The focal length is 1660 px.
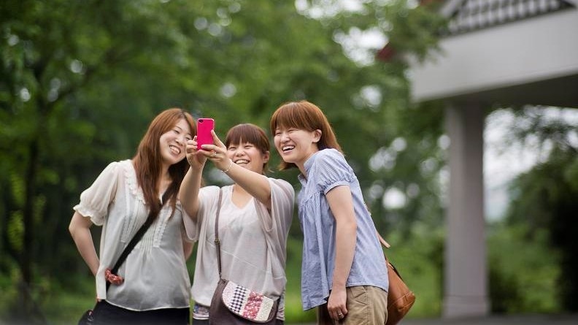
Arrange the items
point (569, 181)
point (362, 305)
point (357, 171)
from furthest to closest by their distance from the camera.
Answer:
point (357, 171) > point (569, 181) > point (362, 305)

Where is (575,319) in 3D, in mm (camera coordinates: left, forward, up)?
(-4591, 26562, -2515)

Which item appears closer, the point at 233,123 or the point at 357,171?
the point at 233,123

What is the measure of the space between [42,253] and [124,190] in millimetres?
35323

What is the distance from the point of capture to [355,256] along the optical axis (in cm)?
765

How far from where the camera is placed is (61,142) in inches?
1270

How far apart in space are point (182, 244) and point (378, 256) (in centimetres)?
161

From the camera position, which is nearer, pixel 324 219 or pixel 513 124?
pixel 324 219

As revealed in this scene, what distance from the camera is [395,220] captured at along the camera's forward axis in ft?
247

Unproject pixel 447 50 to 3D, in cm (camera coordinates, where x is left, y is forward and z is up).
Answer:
(-247, 2580, 175)

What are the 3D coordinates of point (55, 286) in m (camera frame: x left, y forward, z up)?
(5.61, 39.84, -2.98)

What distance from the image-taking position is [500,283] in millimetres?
31672

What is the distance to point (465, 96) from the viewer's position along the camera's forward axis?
84.2 feet

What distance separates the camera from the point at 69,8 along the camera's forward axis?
2389 centimetres

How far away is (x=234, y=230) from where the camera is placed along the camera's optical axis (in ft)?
27.2

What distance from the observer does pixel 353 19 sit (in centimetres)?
2873

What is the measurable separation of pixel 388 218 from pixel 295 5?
4023cm

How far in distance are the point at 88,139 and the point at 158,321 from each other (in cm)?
2679

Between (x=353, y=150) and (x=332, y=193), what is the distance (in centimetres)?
2766

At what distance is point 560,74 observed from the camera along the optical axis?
846 inches

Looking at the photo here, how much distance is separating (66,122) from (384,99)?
7422 millimetres

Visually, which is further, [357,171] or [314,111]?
[357,171]

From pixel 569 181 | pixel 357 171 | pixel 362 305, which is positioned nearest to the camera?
pixel 362 305
